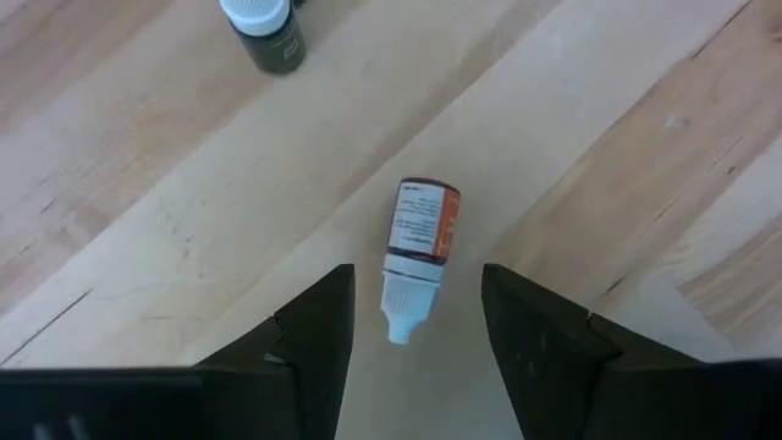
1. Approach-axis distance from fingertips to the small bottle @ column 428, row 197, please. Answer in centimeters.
approximately 1.5 cm
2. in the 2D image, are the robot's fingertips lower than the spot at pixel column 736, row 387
no
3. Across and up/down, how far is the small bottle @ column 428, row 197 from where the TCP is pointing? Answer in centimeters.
right by 0.1 cm, then up by 2.1 cm
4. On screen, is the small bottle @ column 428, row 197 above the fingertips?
yes
